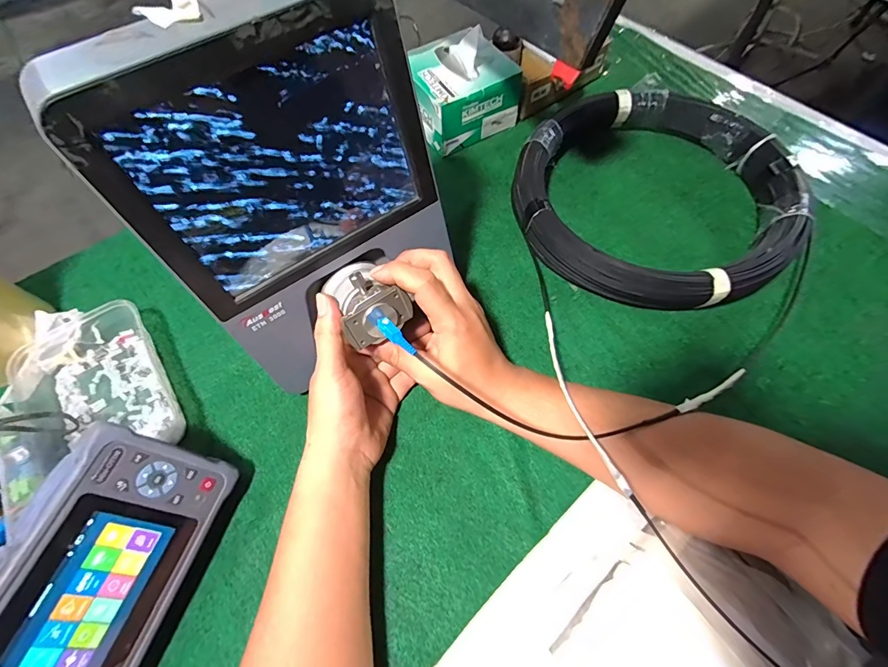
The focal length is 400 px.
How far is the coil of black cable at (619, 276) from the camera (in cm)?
44.7
